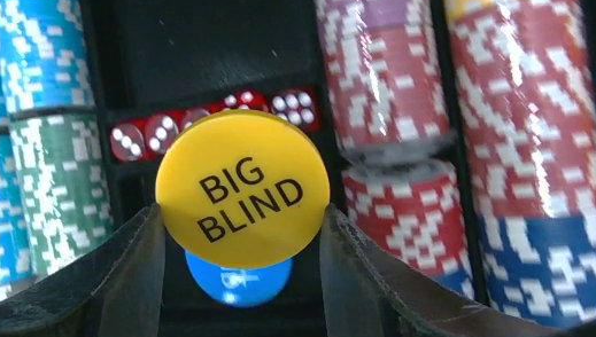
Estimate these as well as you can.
measured depth of point [298, 267] (cm):
21.9
proximity winner point [505, 245] vs point [163, 6]:
point [505, 245]
point [163, 6] to point [505, 245] dist (cm):
17.2
true distance point [203, 41] to point [206, 319] (cm):
12.5
distance from camera to point [101, 151] (cm):
21.5
range to point [206, 319] (cm):
22.1
